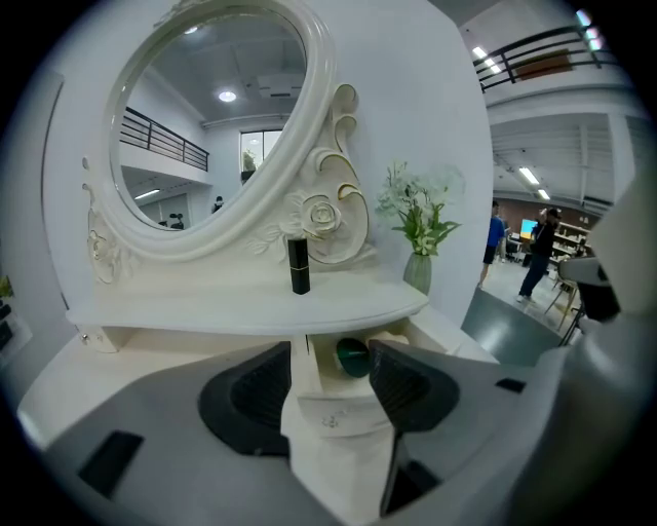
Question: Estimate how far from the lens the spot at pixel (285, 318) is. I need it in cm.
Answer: 15.9 cm

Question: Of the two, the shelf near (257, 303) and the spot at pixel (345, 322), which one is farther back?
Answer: the shelf near (257, 303)

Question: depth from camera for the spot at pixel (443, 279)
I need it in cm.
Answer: 43.6 cm

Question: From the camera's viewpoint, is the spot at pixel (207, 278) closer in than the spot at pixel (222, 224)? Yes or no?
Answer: no

